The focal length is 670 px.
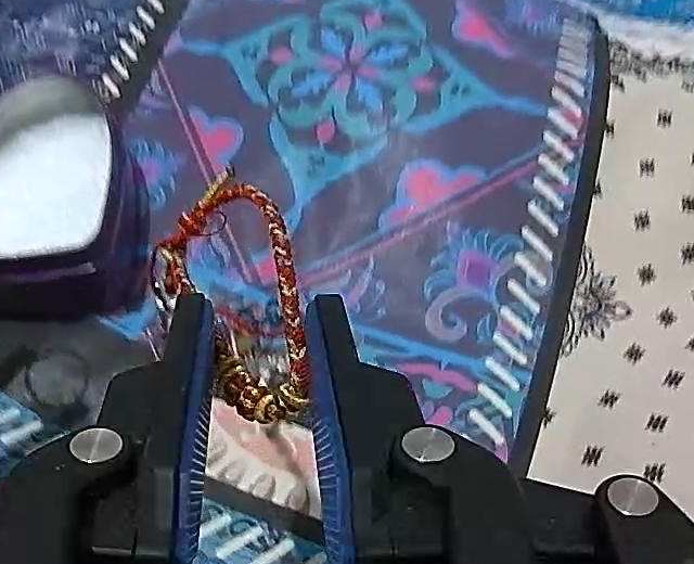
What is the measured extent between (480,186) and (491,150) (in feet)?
0.05

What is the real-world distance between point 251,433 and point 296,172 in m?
0.10

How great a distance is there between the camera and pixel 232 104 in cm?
27.3

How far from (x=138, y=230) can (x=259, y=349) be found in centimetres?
6.5

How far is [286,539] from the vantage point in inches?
7.32

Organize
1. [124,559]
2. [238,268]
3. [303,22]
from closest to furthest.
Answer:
[124,559] → [238,268] → [303,22]

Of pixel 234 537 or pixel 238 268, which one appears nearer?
pixel 234 537

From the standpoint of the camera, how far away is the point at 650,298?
225mm

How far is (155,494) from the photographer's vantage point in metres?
0.08

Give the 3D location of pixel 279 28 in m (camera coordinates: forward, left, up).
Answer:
(0.281, 0.029, 0.112)

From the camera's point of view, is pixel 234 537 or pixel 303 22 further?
pixel 303 22

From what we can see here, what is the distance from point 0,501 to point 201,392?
3.4cm

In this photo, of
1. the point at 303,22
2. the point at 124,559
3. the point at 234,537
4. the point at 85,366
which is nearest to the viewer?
the point at 124,559

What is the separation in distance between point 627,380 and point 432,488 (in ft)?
0.51

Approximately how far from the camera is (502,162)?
0.810ft

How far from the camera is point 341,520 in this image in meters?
0.08

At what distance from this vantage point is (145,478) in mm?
78

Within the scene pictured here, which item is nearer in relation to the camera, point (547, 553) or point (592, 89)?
point (547, 553)

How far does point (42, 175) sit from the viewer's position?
236mm

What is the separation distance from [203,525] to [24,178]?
147 millimetres

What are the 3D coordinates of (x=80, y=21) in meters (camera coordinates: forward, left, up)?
(0.302, 0.135, 0.131)

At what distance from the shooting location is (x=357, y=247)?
0.798 ft

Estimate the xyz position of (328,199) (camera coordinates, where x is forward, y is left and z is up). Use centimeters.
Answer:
(25.0, 0.7, 3.1)
